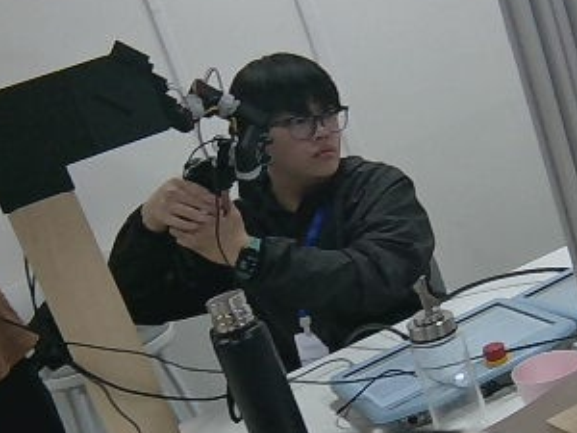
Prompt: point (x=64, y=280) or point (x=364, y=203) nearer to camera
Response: Point (x=64, y=280).

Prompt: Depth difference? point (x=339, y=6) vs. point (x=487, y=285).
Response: About 1.34 meters.

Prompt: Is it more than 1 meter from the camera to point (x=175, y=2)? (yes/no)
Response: Yes.

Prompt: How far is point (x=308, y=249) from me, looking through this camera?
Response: About 1.52 meters.

